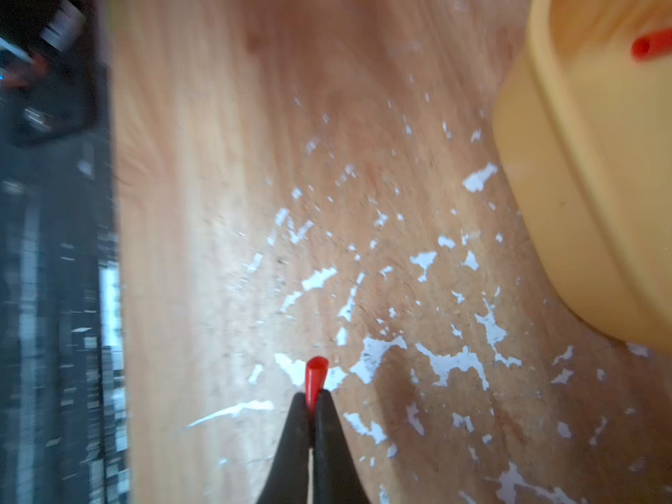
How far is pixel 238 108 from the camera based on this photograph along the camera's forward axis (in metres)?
0.188

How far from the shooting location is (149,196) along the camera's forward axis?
0.183 metres

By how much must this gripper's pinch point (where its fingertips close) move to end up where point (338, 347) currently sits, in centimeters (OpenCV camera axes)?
(0.8, 0.0, 6.2)

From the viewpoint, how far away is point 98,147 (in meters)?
0.194

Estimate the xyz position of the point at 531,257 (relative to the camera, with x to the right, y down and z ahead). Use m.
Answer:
(0.102, 0.003, 0.158)

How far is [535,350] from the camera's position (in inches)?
5.92

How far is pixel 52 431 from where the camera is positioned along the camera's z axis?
162 millimetres

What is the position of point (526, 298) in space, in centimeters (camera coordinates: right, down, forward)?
(9.7, 2.2, 15.5)

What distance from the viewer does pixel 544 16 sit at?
0.342ft

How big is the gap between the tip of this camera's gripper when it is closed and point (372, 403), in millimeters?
66

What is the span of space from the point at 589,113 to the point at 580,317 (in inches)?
4.07

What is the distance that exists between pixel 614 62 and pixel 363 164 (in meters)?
0.145

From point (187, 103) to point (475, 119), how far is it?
192 millimetres

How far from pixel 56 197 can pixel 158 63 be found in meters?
0.120

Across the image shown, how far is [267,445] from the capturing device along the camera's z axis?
0.152 meters

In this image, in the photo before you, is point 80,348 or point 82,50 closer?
point 80,348

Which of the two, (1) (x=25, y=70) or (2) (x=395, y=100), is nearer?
(2) (x=395, y=100)

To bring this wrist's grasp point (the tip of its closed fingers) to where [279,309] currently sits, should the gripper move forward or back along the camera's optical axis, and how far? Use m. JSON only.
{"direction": "forward", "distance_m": 0.067}

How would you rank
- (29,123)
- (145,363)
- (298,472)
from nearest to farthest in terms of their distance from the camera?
(298,472), (145,363), (29,123)

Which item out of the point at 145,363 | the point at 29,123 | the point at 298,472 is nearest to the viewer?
the point at 298,472

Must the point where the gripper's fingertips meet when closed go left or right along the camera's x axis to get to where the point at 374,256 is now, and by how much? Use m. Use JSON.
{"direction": "right", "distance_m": 0.029}

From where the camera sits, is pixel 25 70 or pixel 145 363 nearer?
pixel 145 363

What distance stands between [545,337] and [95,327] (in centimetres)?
26.1

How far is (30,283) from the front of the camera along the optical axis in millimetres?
180

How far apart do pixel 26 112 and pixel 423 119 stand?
30.3 centimetres

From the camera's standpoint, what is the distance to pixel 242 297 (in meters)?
0.166

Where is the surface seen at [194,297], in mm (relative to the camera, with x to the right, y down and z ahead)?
(-88, 26, 169)
